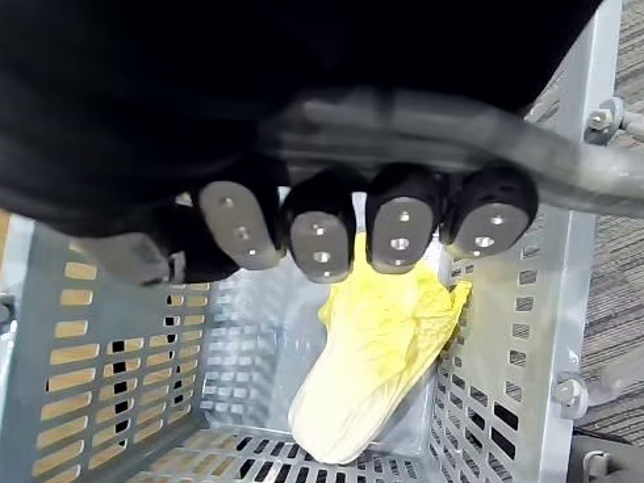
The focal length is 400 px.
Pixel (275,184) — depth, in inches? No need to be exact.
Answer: 3in
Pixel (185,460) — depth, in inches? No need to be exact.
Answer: 10in
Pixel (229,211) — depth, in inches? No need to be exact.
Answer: 3in
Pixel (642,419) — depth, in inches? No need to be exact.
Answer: 20in
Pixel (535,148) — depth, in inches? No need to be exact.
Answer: 3in
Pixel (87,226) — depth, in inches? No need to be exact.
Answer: 3in
